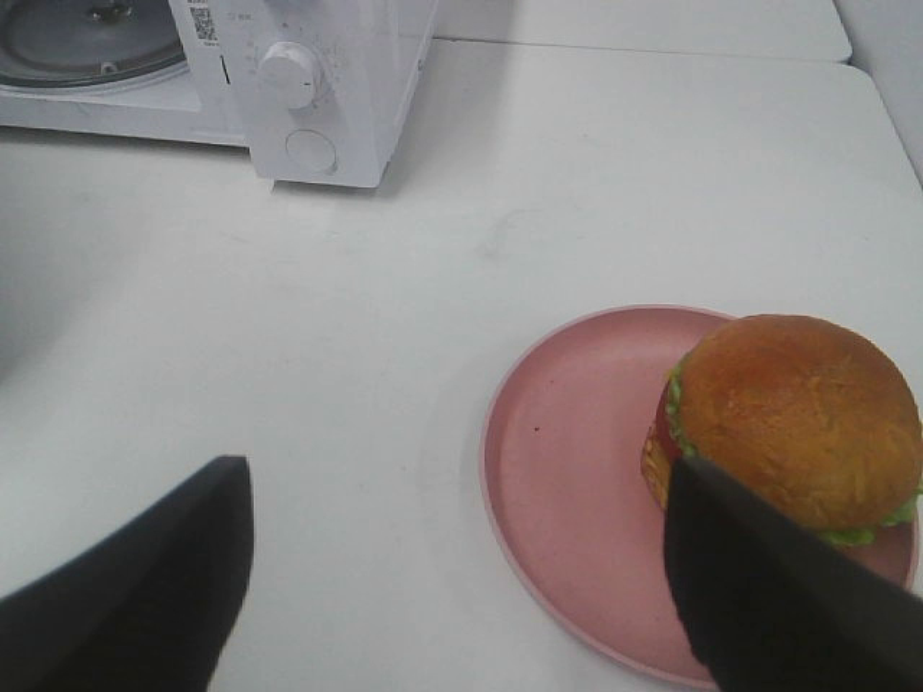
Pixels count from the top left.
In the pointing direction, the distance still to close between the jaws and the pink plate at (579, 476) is 21.7 centimeters.
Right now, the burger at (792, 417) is 21.4 centimeters from the gripper tips.
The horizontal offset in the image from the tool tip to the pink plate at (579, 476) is 6.5 centimeters to the right.
